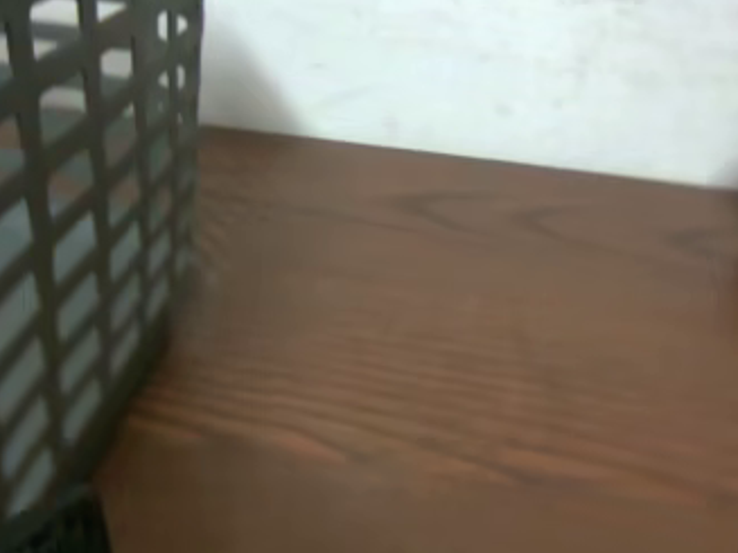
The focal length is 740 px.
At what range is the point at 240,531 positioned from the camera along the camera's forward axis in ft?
0.95

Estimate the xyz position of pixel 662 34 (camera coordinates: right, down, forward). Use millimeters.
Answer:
(220, -181, 530)

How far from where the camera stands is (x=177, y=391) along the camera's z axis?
351 millimetres

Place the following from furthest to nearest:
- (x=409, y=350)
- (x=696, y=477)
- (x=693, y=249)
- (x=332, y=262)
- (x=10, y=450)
(x=693, y=249) > (x=332, y=262) > (x=409, y=350) > (x=696, y=477) > (x=10, y=450)

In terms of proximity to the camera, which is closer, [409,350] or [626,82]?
[409,350]

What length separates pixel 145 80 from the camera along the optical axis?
263 mm

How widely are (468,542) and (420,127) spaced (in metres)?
0.38

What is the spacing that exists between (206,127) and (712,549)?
483mm

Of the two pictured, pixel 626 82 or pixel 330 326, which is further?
pixel 626 82

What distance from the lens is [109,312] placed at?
10.77 inches

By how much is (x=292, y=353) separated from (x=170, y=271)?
7.5 centimetres

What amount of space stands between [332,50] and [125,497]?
382 millimetres

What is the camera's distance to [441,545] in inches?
11.31

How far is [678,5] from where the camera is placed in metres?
0.52

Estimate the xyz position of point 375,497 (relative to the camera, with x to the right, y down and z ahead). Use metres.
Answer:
(0.003, 0.091, 0.305)

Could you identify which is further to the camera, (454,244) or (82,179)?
(454,244)

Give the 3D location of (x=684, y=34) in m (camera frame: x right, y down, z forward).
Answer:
(0.236, -0.181, 0.528)

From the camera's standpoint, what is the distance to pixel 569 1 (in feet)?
1.73

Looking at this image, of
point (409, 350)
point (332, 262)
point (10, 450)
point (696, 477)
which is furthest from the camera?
point (332, 262)

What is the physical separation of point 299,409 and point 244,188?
0.22 m

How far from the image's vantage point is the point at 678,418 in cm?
35.4

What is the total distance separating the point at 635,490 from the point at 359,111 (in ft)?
1.24

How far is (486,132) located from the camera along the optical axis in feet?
1.93
